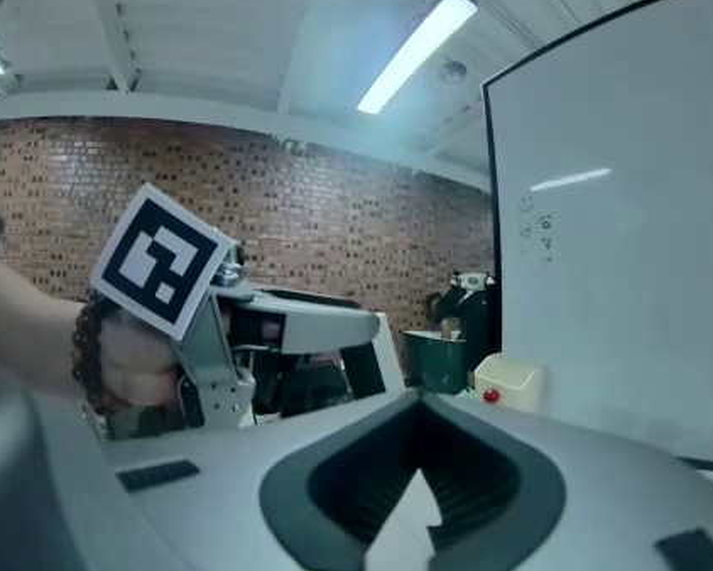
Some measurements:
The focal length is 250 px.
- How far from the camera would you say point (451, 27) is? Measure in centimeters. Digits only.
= 90.3
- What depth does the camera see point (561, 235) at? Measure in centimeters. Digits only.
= 38.1
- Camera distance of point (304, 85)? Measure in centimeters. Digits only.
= 194.4
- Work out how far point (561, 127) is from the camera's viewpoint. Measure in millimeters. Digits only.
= 351
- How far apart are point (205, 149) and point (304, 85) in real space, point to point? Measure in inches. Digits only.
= 40.3
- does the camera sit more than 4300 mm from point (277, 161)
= No
